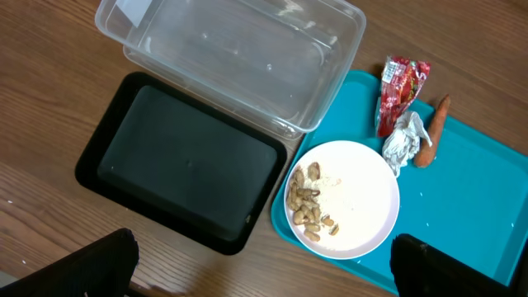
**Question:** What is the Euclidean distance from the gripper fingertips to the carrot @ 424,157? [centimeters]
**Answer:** About 42.6 cm straight-line.

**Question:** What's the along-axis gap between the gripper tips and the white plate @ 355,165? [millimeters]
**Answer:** Approx. 312 mm.

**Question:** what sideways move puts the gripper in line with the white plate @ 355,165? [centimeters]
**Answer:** I'd say 14.8 cm right.

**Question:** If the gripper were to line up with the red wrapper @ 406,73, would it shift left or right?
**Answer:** The answer is right.

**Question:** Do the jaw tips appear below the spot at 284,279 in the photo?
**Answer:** No.

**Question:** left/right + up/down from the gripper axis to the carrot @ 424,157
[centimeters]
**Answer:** It's 26.0 cm right and 13.0 cm down.

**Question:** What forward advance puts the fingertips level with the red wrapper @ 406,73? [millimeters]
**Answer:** Estimated 360 mm.

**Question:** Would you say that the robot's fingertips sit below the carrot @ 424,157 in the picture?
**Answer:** Yes.

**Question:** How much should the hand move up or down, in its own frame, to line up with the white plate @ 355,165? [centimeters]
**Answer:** Move the gripper 14.4 cm down.

